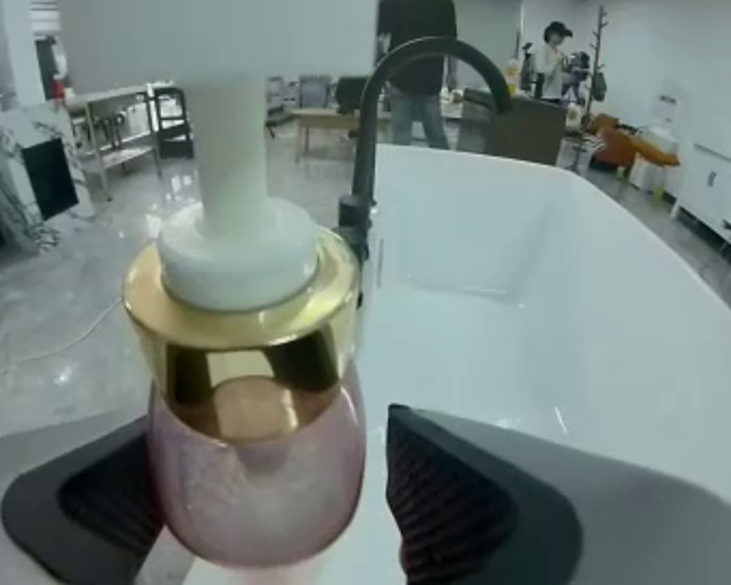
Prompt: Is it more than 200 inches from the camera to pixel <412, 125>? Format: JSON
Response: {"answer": false}

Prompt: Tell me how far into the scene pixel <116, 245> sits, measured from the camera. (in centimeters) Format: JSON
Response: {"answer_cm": 141.5}

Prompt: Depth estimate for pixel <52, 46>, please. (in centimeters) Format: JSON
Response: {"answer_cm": 120.0}

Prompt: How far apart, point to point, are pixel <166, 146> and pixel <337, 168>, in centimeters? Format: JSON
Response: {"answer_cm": 191.2}

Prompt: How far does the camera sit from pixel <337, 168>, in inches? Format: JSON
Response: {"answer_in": 110.7}

